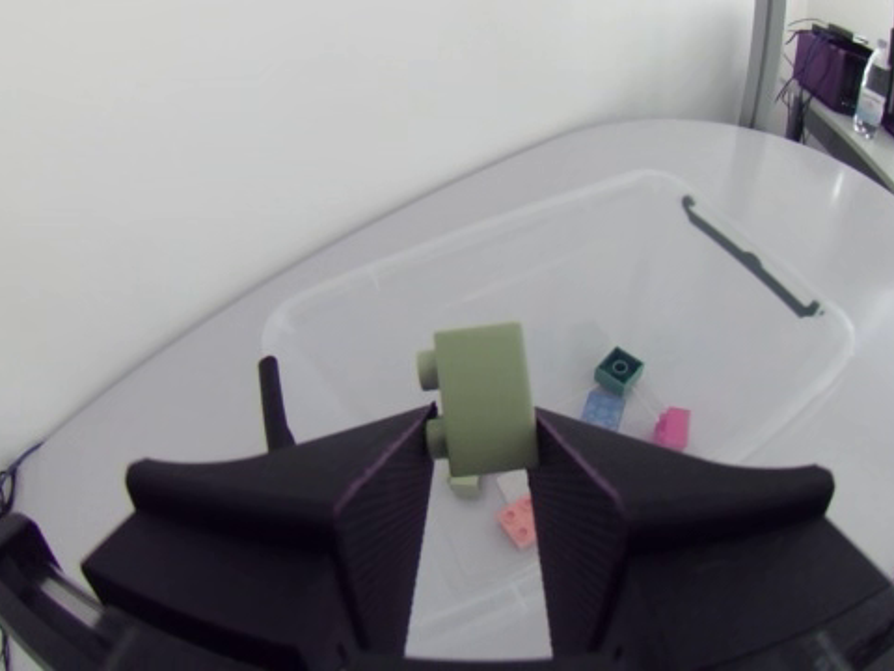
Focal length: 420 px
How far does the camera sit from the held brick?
3.6 in
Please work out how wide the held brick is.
0.8 in
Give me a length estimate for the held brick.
1.3 in
